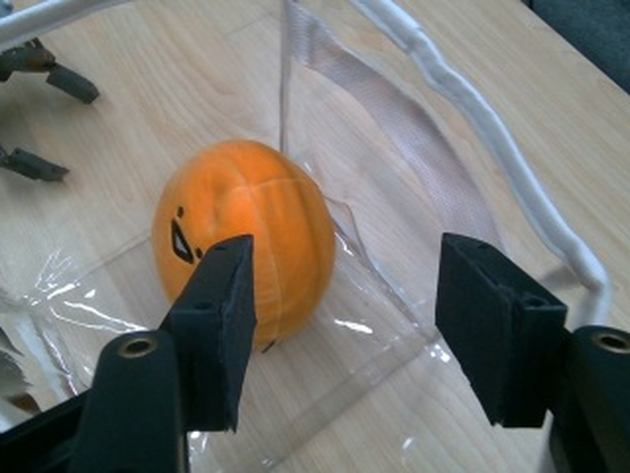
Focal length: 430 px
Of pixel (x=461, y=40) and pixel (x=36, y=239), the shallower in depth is pixel (x=36, y=239).
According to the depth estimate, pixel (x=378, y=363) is 0.322 m from the camera.
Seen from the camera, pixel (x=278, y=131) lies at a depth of 0.393 m.
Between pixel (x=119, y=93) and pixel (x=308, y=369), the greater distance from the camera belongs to pixel (x=119, y=93).
